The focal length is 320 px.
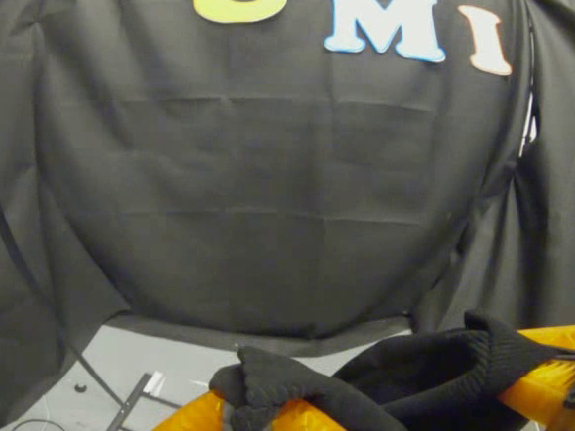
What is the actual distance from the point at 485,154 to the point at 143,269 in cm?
102.0

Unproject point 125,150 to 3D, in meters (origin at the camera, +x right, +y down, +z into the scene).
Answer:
(-0.387, -0.185, 0.682)

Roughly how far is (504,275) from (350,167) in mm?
656

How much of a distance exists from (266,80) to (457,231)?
27.41 inches

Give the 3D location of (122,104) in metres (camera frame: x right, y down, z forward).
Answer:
(-0.384, -0.308, 0.642)

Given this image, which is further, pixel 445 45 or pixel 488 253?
pixel 488 253

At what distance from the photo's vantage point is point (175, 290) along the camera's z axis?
86.5 centimetres

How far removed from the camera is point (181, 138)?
26.90 inches

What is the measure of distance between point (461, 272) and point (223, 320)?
752mm

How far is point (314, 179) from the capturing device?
2.424 ft

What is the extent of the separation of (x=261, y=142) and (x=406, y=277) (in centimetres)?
61.2

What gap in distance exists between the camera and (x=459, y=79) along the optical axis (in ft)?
2.097

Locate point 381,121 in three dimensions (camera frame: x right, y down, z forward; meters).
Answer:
(0.222, -0.246, 0.686)

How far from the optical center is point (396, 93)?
657 mm

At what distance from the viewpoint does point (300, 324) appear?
0.928 meters

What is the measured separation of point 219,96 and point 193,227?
37.0cm

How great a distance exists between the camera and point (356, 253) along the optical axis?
2.705 feet

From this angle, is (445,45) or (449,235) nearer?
(445,45)

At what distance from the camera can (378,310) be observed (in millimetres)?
936

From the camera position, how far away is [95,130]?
0.658m
